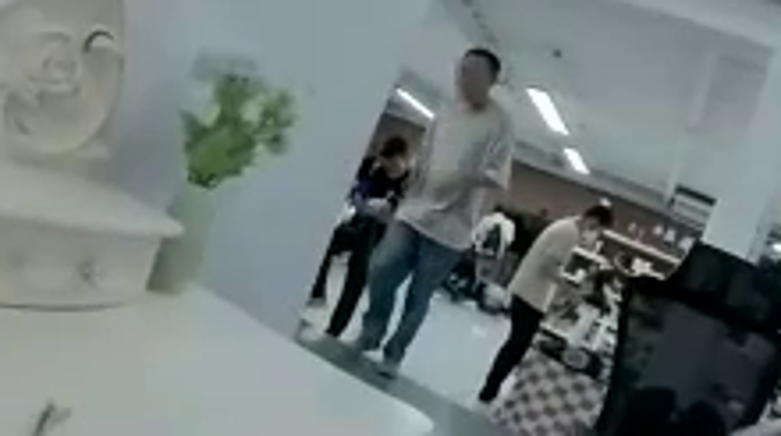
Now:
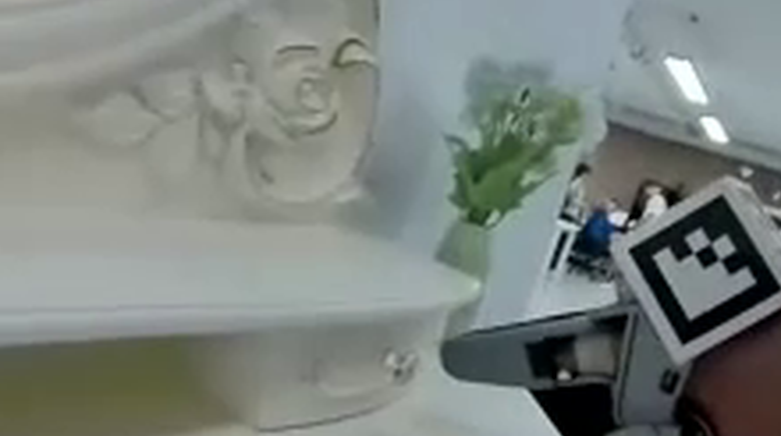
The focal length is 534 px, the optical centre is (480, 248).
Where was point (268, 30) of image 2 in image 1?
[30, 20]
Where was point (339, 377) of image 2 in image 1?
[42, 272]
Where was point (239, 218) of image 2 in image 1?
[1, 158]
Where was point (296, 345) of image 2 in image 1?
[8, 239]
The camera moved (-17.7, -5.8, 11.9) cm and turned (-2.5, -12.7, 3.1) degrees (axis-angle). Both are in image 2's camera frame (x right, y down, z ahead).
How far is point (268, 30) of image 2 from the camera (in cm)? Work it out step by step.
In image 1: (30, 20)
Lens distortion: too large to triangulate
Estimated depth ≈ 31.5 cm
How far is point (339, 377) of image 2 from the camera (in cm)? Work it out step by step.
In image 1: (42, 272)
Lens distortion: too large to triangulate
Estimated depth ≈ 30.9 cm
